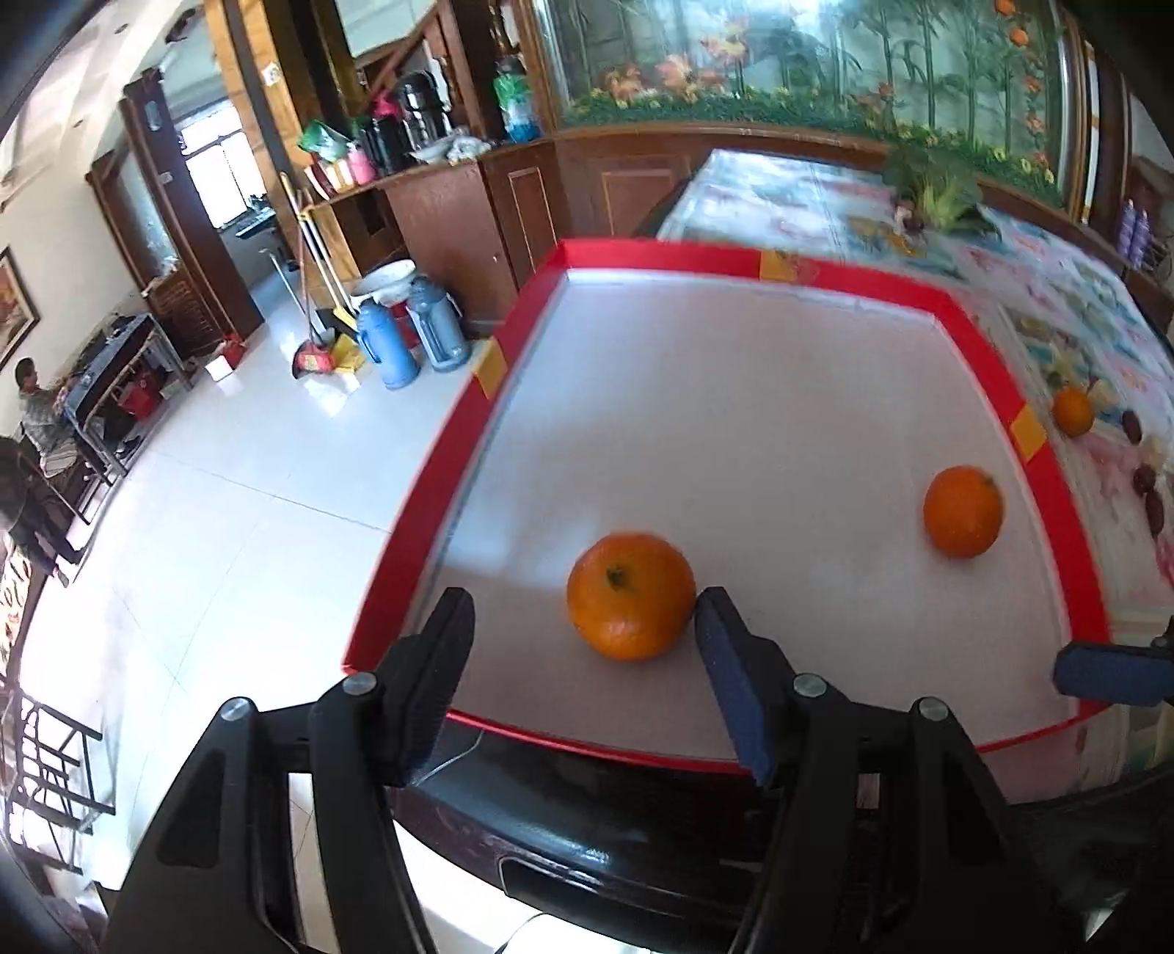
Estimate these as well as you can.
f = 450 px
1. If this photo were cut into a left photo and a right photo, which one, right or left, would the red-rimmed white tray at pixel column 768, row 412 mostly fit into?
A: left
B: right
B: right
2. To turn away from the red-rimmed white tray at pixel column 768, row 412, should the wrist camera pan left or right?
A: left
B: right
A: left
